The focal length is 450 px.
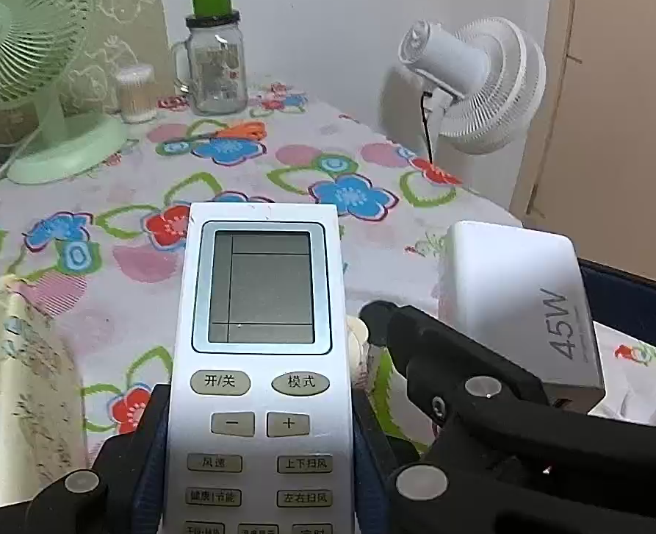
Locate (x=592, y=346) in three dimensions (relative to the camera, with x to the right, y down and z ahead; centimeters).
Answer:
(7.6, 2.1, 11.1)

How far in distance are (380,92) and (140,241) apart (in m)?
0.71

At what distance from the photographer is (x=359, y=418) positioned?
0.329 feet

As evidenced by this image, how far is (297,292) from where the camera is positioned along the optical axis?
0.388ft

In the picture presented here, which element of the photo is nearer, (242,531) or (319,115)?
(242,531)

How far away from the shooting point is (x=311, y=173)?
46.3 centimetres

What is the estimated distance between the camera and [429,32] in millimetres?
702

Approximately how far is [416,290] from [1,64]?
437mm

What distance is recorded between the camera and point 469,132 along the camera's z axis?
0.79 m

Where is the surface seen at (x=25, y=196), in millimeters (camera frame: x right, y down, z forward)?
(-346, -86, 433)

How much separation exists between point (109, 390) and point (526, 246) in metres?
0.25

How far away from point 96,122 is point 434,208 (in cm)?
44.6

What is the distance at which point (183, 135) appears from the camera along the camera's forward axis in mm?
537

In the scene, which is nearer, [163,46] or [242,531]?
[242,531]

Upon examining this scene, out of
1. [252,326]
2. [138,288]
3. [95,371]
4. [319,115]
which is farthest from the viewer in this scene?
[319,115]

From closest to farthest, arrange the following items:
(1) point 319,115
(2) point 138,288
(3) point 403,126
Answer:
1. (2) point 138,288
2. (1) point 319,115
3. (3) point 403,126

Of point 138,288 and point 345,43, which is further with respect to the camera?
point 345,43

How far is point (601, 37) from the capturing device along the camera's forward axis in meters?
0.93

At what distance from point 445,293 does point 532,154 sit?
136.2 centimetres

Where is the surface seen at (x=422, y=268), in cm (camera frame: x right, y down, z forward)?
(7.6, 0.1, 35.8)

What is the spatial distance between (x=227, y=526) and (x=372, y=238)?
1.034 ft

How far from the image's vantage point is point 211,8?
1.622ft

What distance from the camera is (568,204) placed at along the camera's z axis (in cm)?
125.4
